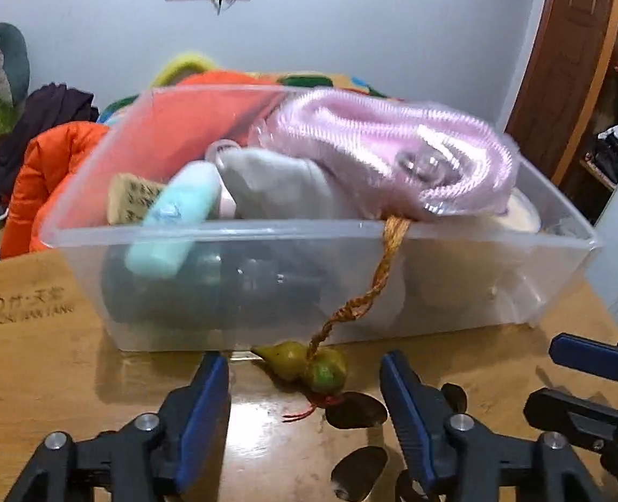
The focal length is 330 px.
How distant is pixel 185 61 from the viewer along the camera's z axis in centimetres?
135.0

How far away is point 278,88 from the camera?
0.680 feet

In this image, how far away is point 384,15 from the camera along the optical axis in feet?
4.74

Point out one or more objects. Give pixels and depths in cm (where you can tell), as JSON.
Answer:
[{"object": "grey cloth", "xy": [273, 185], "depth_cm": 12.6}, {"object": "clear plastic bin", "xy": [219, 244]}, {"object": "small green-yellow gourd", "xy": [306, 365], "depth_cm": 12.9}, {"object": "orange braided cord", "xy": [386, 260]}, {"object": "wooden table", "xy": [36, 384], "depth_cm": 10.7}, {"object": "mint bottle", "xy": [176, 217]}]

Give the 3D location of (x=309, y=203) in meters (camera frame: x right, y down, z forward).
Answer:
(0.000, -0.019, 0.129)

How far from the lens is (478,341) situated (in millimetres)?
168

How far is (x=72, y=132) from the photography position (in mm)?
291

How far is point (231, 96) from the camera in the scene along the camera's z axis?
0.20m

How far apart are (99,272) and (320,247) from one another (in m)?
0.07

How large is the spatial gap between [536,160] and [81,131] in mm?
2398

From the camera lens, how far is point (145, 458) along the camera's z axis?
0.06m

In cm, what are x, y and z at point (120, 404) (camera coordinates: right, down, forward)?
(-8.1, 6.4, 11.4)

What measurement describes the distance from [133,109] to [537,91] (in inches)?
97.04

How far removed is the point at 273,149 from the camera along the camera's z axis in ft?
0.45

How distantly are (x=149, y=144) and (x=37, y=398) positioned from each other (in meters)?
0.17

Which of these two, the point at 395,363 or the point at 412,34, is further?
the point at 412,34

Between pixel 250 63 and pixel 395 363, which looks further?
pixel 250 63

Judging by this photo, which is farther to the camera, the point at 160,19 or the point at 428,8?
the point at 428,8
